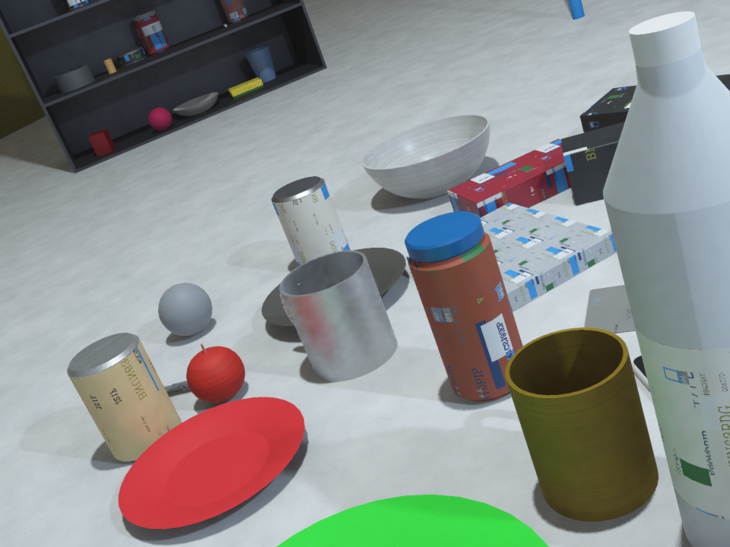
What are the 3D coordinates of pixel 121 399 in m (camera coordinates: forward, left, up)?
(0.804, 0.231, -0.120)

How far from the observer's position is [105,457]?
0.863m

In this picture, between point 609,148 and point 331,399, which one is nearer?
point 331,399

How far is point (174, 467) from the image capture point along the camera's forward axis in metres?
0.793

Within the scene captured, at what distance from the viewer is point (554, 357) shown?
0.598 meters

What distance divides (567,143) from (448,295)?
17.26 inches

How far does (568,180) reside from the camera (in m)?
1.081

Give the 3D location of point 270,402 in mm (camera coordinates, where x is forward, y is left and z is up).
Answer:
(820, 92, -125)

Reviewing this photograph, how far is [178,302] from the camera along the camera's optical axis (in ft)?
3.389

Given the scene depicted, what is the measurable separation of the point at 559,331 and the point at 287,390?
353mm

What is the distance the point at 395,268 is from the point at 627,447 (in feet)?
1.617

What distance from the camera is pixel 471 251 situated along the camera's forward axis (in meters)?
0.673

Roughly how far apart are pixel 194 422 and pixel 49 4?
2.061 m

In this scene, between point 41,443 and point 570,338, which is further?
point 41,443

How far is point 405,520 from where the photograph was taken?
23.80 inches

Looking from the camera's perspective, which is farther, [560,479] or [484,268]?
[484,268]

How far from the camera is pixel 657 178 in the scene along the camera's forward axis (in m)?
0.402
